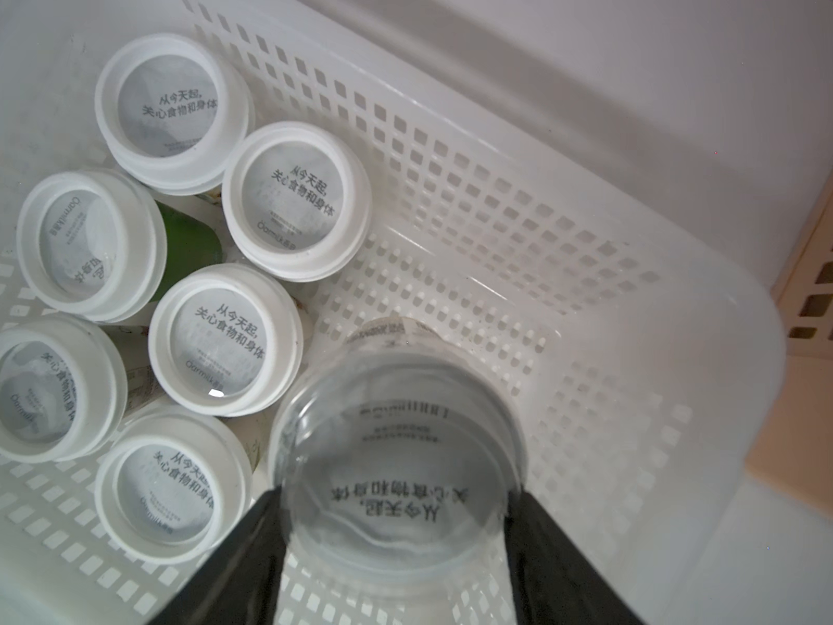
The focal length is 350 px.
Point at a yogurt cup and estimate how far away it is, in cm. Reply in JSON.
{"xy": [59, 376], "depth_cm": 18.2}
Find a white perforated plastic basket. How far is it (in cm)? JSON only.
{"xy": [683, 374], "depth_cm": 15.2}
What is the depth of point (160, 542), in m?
0.171
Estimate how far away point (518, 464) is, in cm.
8.8
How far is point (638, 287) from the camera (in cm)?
16.6
